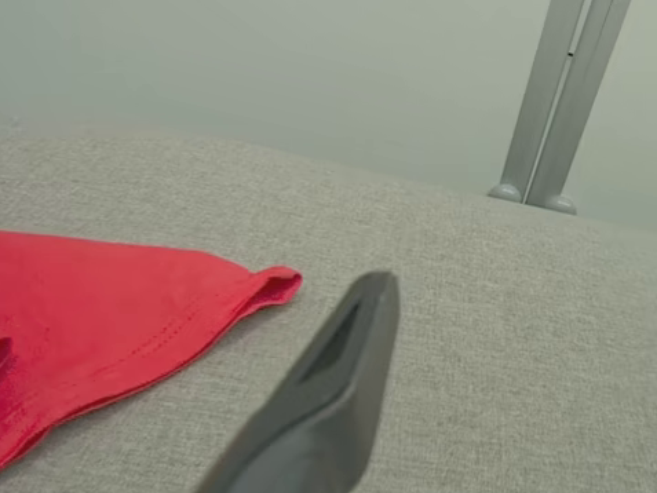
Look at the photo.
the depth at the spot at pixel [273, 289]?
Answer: ~30.0 cm
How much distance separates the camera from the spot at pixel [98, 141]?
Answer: ~43.1 cm
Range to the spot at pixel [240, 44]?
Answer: ~72.3 cm
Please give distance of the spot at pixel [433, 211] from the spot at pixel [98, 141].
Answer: ~19.5 cm
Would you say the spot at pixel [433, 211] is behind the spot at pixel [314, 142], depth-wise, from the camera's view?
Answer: no
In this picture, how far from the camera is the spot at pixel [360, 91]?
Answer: ~72.3 cm
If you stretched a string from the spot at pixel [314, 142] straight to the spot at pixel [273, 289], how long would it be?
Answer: ~48.1 cm
